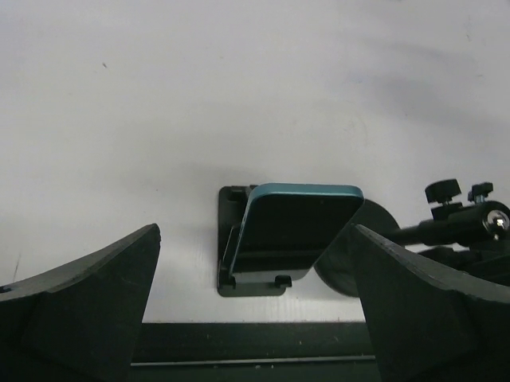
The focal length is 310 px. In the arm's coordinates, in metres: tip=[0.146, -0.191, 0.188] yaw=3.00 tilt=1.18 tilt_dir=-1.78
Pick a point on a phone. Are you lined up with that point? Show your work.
Phone: pixel (299, 226)
Spot straight below the gripper: (232, 254)
Error right in the picture ~ 0.040 m
Error up in the picture ~ 0.015 m
Picture right, in the arm's axes = (cos(yaw), sin(yaw)) = (cos(3.00), sin(3.00)) = (-0.990, 0.141)
Picture up, in the arm's axes = (-sin(yaw), cos(yaw)) = (-0.141, -0.990)
Move = error right * picture right + error up * picture up = 0.040 * (-0.990, 0.141) + 0.015 * (-0.141, -0.990) = (-0.042, -0.009) m
New position = tip + move = (0.146, -0.191) + (-0.042, -0.009) = (0.104, -0.200) m
Distance to move = sqrt((-0.042)**2 + (-0.009)**2) = 0.043 m
Lined up (within 0.02 m)? 0.043 >= 0.02, so no
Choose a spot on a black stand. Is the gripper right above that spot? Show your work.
Black stand: pixel (229, 279)
Spot straight below the gripper: (232, 254)
Error right in the picture ~ 0.002 m
Error up in the picture ~ -0.018 m
Picture right, in the arm's axes = (cos(yaw), sin(yaw)) = (cos(3.00), sin(3.00)) = (-0.990, 0.141)
Picture up, in the arm's axes = (-sin(yaw), cos(yaw)) = (-0.141, -0.990)
Move = error right * picture right + error up * picture up = 0.002 * (-0.990, 0.141) + (-0.018) * (-0.141, -0.990) = (0.001, 0.018) m
New position = tip + move = (0.146, -0.191) + (0.001, 0.018) = (0.147, -0.173) m
Distance to move = sqrt(0.001**2 + 0.018**2) = 0.018 m
Lined up (within 0.02 m)? 0.018 < 0.02, so yes
